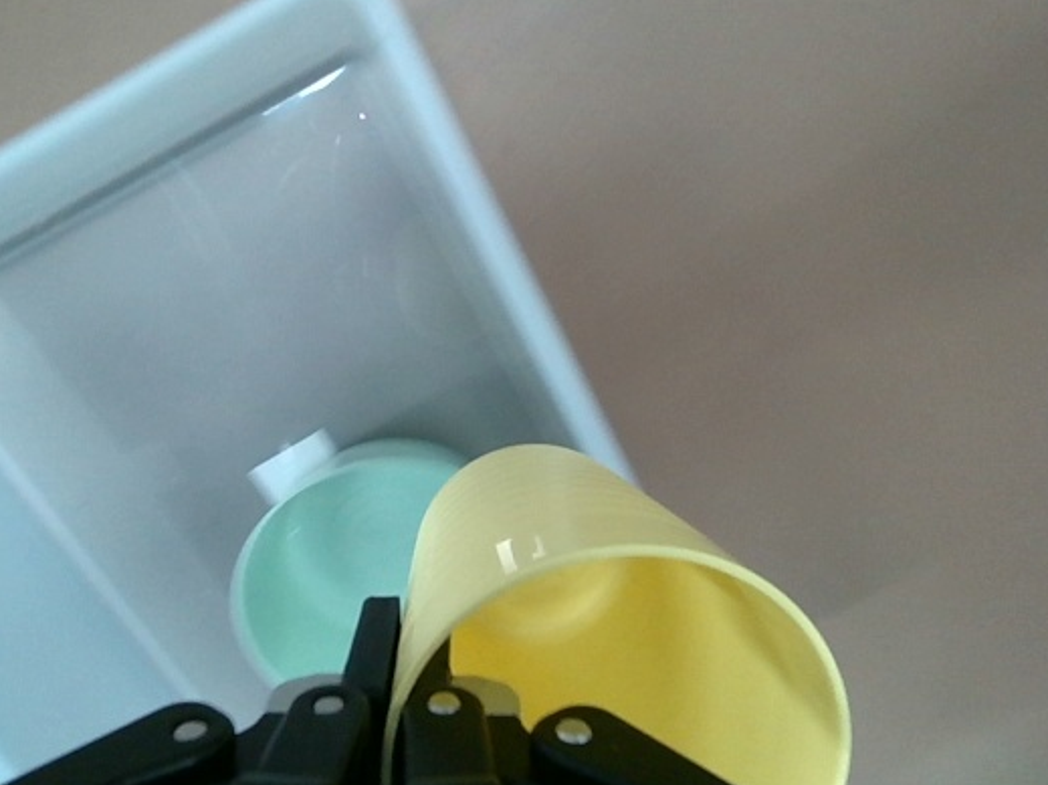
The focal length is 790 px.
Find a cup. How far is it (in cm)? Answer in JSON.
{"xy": [631, 664], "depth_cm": 19.4}
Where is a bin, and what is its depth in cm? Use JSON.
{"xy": [469, 241], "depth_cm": 31.5}
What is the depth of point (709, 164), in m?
0.31
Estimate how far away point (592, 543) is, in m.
0.12
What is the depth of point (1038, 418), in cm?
35.6
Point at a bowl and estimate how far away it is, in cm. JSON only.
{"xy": [324, 562], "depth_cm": 34.4}
